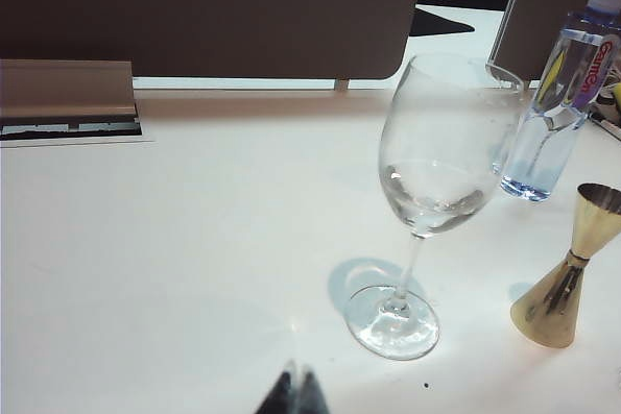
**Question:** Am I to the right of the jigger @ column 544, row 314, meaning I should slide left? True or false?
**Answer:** false

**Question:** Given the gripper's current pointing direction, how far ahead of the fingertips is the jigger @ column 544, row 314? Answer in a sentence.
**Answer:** The jigger @ column 544, row 314 lies ahead of the gripper tips, along the gripper axis, by 220 millimeters.

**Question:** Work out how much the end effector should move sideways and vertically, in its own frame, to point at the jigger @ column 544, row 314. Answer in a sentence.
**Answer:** It's 165 millimeters right and 180 millimeters down in the gripper's frame.

